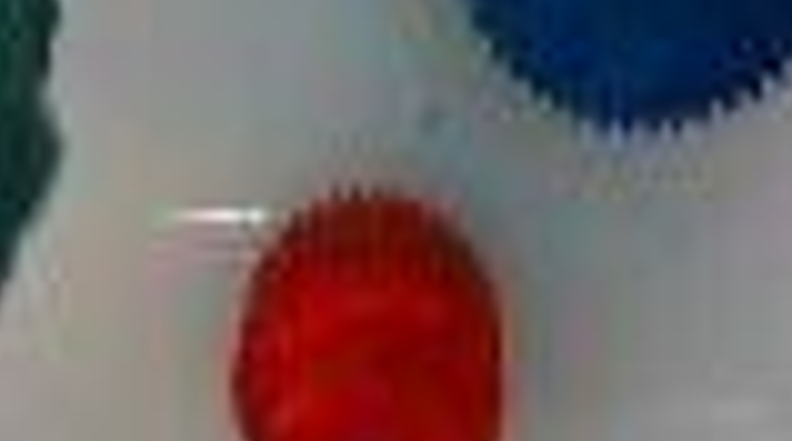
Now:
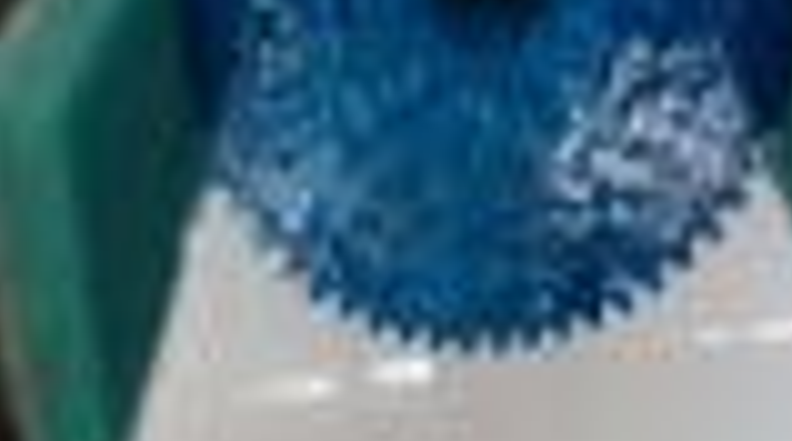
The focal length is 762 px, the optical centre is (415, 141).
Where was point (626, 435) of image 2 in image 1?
out of view
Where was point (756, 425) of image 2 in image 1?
out of view
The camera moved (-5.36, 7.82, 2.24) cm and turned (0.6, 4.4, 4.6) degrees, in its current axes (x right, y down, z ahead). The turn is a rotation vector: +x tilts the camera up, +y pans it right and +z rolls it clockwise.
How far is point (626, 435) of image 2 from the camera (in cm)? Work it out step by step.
Same point in image 1: out of view, so can't triangulate
Depth ~ 32.8 cm
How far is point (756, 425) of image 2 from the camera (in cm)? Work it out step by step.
Same point in image 1: out of view, so can't triangulate
Depth ~ 33.7 cm
